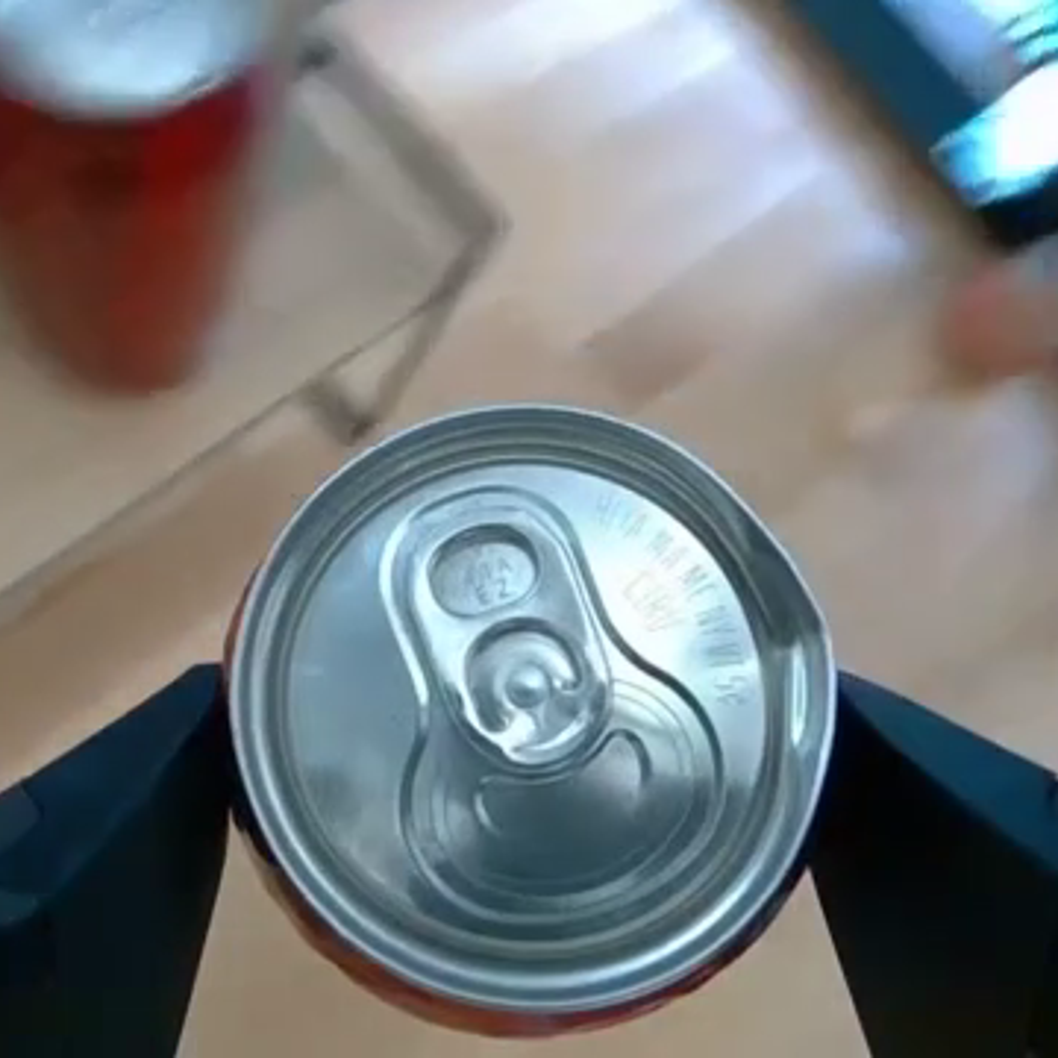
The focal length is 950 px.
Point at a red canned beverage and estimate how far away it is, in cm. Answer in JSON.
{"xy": [533, 671], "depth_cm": 9.2}
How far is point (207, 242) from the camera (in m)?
0.219
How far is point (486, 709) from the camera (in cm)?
9.1
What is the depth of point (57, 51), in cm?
17.4
